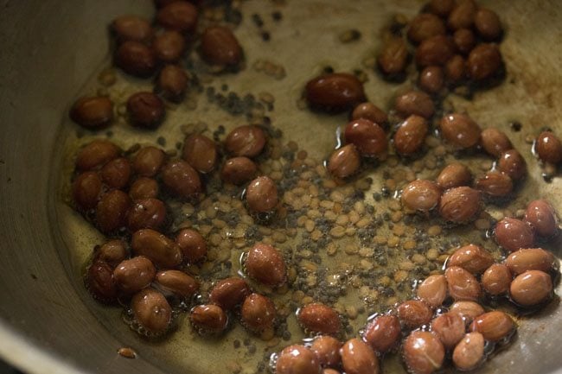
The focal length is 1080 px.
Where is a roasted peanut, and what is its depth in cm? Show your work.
Location: (335, 91)
Edges: (306, 93), (362, 90)
Size in pixels = √((362 − 306)² + (93 − 90)²) = 56 px
Physical size ≈ 1.5 cm
Distance from the camera = focal length × physical size ÷ size in pixels = 1080 × 1.5 ÷ 56 = 28.9 cm
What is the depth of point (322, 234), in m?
0.275
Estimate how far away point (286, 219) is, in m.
0.278
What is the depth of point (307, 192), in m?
0.281
